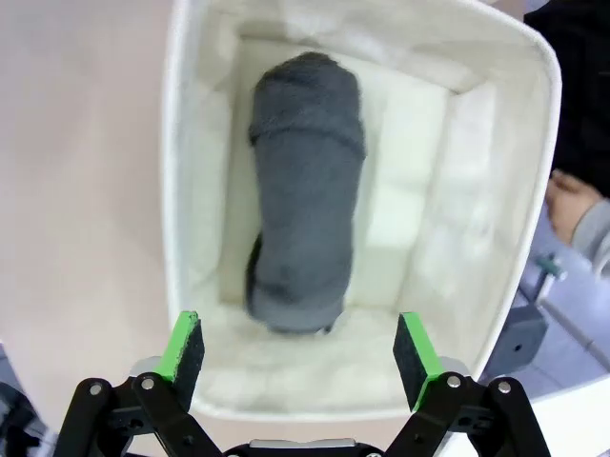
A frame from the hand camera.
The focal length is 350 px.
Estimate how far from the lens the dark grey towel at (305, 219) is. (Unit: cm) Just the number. 22.4
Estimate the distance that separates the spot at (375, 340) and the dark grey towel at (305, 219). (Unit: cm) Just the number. 14.2
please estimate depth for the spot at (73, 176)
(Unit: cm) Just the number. 26.1
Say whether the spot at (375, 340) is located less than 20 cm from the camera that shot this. No
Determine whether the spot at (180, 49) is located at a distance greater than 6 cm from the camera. Yes
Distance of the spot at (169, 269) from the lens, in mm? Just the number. 175
